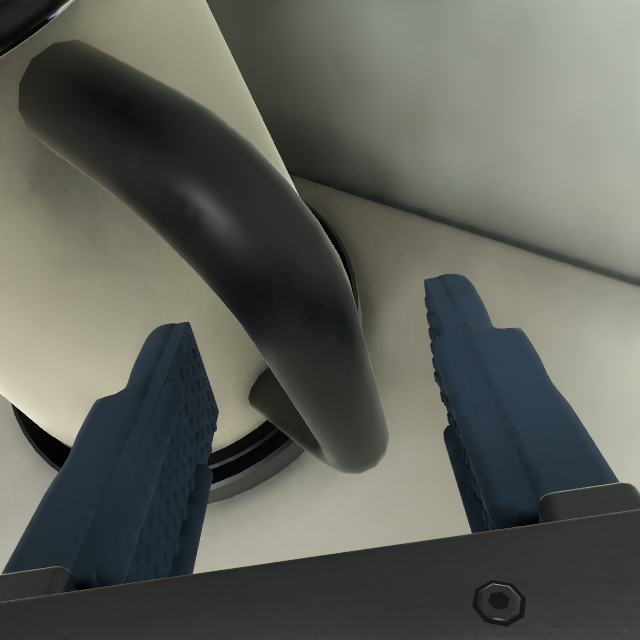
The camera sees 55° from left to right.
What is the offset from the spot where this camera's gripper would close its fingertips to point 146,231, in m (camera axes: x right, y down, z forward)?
(-0.045, -0.031, 0.010)

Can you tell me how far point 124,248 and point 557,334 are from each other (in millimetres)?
214

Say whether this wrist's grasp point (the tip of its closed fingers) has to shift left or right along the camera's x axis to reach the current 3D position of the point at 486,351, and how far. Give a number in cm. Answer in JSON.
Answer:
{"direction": "right", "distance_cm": 3.1}

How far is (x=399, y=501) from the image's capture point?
27.0cm

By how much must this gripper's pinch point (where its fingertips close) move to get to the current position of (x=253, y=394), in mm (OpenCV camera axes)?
(-25, 22, 85)

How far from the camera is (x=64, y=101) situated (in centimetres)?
11.4

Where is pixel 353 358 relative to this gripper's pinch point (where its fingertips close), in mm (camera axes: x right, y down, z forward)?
(8, 1, -19)

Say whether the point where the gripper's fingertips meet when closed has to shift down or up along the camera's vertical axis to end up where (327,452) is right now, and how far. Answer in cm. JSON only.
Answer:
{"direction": "down", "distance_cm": 3.3}

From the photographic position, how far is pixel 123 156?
0.344ft

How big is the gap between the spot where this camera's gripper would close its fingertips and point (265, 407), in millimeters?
87

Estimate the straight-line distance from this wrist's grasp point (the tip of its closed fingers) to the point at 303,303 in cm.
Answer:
4.3

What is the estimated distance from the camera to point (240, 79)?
195 mm

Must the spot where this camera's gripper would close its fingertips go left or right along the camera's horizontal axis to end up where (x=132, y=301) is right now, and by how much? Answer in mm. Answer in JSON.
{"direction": "left", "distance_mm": 53}

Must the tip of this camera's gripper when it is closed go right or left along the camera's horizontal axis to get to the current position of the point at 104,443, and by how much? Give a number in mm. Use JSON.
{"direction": "left", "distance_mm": 37}

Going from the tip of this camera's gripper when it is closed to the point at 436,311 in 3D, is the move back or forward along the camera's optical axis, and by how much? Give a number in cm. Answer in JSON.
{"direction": "back", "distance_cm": 2.4}

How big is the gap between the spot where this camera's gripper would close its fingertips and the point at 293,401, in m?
0.014

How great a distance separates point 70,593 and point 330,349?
67 mm

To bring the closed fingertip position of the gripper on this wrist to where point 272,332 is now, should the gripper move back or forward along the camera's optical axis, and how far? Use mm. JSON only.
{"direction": "back", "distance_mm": 38}

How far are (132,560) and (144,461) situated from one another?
1.6 centimetres

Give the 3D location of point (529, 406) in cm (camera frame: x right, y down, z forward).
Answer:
(3.2, 1.3, 9.5)
